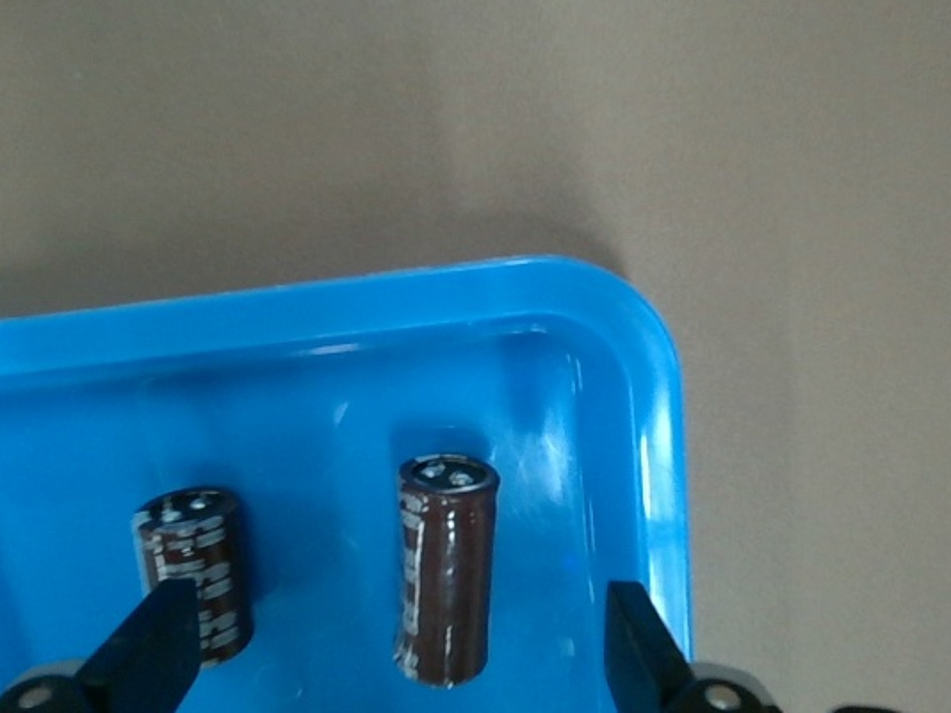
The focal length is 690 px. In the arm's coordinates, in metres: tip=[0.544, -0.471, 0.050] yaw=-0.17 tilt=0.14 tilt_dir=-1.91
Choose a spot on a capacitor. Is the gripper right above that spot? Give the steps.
Capacitor: at (447, 567)
Where the gripper would land: (410, 563)
Error right in the picture ≈ 0.010 m
Error up in the picture ≈ -0.001 m
Picture right, in the arm's axes = (cos(yaw), sin(yaw)) = (cos(-0.17), sin(-0.17)) = (0.986, -0.169)
Picture up, in the arm's axes = (-sin(yaw), cos(yaw)) = (0.169, 0.986)
Move = error right · picture right + error up · picture up = 0.010 · (0.986, -0.169) + (-0.001) · (0.169, 0.986) = (0.010, -0.003) m
New position = tip + move = (0.544, -0.471) + (0.010, -0.003) = (0.554, -0.474) m
Length of the move = √(0.010² + (-0.003)²) = 0.010 m
Lined up (within 0.02 m)? 0.010 < 0.02, so yes
